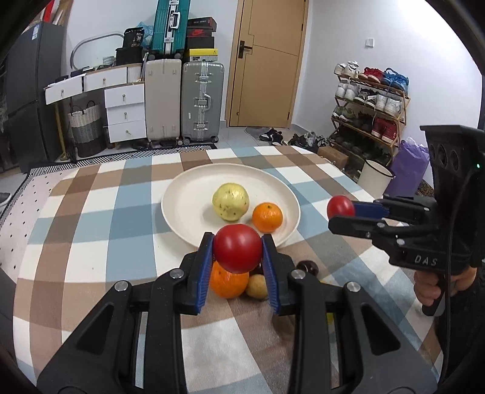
Is the yellow-green fruit or is the red tomato the farther one from the camera? The yellow-green fruit
Which object has the greater depth, the cream plate or the mandarin? The cream plate
Looking at the picture, what's the actual width of the yellow-green fruit? [inches] Roughly 2.4 inches
Estimate how far from the lens the shoe rack is. [inches] Roughly 51.8 inches
